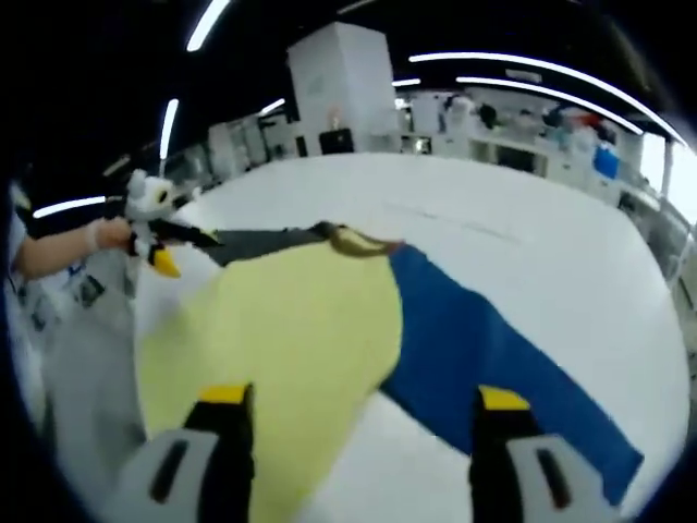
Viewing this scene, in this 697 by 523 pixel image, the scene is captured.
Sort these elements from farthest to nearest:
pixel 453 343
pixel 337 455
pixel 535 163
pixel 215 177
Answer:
pixel 215 177 → pixel 535 163 → pixel 453 343 → pixel 337 455

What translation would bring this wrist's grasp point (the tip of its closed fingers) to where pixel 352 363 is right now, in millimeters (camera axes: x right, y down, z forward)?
(-18, 19, 70)

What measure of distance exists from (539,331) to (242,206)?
33.76 inches

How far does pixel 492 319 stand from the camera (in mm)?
205

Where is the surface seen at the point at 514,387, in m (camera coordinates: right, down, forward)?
(0.134, 0.092, 0.149)

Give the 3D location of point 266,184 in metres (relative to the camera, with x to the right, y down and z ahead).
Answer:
(-0.425, -0.442, 0.915)

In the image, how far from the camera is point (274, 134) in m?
4.686

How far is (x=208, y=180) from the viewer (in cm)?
436.7

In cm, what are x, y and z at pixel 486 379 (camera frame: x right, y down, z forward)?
(10.9, 8.5, 16.2)

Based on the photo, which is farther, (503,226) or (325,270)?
(503,226)

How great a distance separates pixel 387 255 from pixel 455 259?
0.097m

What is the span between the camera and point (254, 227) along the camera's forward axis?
0.509 metres

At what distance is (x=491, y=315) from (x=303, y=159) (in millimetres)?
1507

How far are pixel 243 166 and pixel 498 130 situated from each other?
6.138 m

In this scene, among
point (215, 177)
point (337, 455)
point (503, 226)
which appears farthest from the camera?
point (215, 177)

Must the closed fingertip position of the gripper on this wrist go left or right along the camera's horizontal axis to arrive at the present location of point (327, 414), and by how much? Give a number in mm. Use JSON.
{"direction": "left", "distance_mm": 37}

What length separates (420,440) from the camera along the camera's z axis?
0.448 feet

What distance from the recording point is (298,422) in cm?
15.9

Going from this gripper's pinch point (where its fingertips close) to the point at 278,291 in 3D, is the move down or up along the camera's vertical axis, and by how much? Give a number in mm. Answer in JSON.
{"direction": "up", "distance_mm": 42}

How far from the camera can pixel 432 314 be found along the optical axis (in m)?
0.226

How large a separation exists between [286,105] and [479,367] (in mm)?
3819

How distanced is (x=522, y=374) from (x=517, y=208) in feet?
1.348

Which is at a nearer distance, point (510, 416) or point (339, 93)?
point (510, 416)

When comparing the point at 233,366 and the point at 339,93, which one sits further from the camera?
the point at 339,93

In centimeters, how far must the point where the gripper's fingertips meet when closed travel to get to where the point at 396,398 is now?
6.1

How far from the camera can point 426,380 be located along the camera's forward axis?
17.5 cm

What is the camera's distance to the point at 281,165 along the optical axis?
138.7 cm
